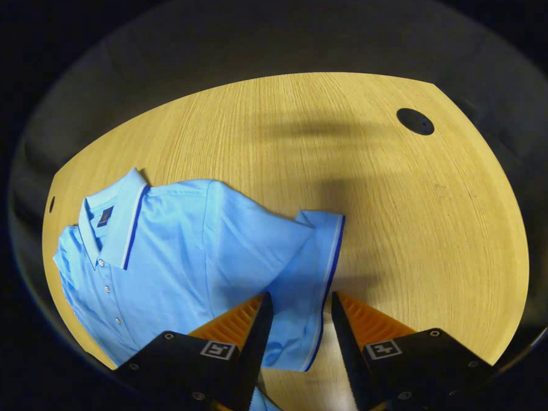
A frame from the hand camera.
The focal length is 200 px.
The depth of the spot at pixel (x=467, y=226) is 11 centimeters.
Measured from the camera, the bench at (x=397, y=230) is 13 centimeters away.
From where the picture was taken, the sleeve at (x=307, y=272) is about 13 centimeters away.
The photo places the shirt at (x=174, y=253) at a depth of 16 centimeters.
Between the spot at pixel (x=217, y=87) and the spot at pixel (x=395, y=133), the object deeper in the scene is the spot at pixel (x=217, y=87).
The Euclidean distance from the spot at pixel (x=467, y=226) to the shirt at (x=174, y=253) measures 27 centimeters.
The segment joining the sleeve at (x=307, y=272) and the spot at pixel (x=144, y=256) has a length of 16 centimeters.
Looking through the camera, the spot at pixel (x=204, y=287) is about 14 centimeters away.
